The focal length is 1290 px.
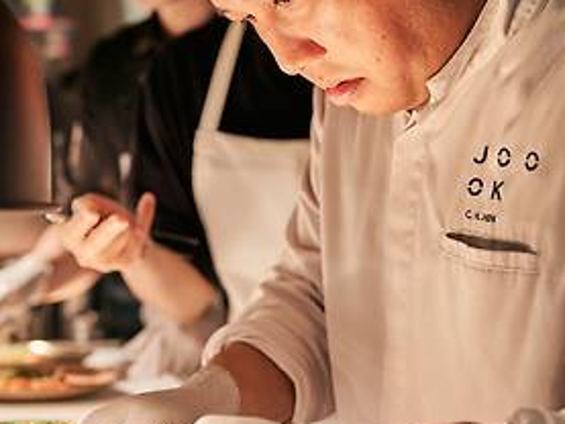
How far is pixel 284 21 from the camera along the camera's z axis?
162 centimetres

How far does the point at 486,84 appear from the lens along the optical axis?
5.63 feet

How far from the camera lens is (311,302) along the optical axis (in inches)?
83.6

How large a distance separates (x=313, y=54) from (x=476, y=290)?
1.21 ft

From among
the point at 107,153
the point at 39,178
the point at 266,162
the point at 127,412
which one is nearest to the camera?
the point at 39,178

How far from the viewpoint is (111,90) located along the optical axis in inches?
158

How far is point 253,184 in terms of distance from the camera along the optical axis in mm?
2965

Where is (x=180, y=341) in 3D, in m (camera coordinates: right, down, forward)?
(-0.25, 0.31, 3.10)

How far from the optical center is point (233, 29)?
3.04 m

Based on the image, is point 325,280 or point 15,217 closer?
point 325,280

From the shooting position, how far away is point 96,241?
2546 millimetres

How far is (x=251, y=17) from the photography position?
1.65 m

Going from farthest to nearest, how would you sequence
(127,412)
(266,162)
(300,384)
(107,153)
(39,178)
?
(107,153) > (266,162) > (300,384) > (127,412) > (39,178)

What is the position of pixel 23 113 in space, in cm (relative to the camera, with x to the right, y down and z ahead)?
(-27, -10, 135)

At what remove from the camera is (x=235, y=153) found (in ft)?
9.77

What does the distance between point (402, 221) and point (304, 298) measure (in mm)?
340

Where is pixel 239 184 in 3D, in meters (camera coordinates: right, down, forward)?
(-0.10, -0.06, 2.98)

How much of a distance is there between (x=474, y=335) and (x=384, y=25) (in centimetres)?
42

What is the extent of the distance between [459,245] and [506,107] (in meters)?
0.19

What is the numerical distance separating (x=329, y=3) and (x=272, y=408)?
2.21ft

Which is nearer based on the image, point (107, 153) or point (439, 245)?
point (439, 245)

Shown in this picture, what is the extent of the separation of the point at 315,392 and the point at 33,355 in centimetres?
129
